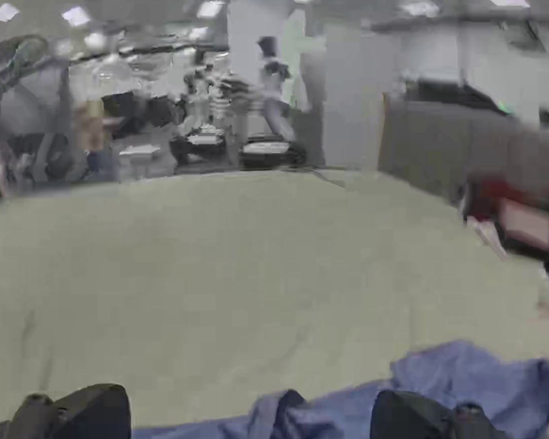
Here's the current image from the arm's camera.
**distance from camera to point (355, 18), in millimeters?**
6494 mm.

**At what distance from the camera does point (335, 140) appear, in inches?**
128.2 in.

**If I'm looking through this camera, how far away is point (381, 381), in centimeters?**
27.0 cm.

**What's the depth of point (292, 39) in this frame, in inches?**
140.0 in.

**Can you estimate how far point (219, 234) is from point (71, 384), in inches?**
16.2 in.

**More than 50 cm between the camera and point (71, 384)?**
No.

